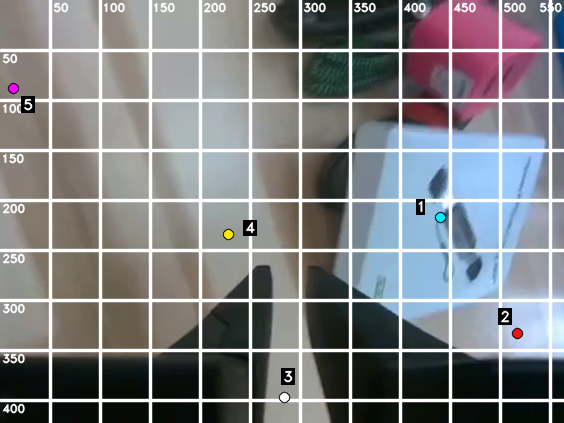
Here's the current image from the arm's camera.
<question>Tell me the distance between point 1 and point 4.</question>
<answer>~87 mm</answer>
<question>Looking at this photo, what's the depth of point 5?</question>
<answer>~112 mm</answer>
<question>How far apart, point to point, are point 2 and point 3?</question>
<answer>~172 mm</answer>
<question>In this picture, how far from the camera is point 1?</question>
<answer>~162 mm</answer>
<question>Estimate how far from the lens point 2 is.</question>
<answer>~248 mm</answer>
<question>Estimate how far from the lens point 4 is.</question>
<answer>~148 mm</answer>
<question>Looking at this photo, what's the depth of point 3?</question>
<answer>~156 mm</answer>
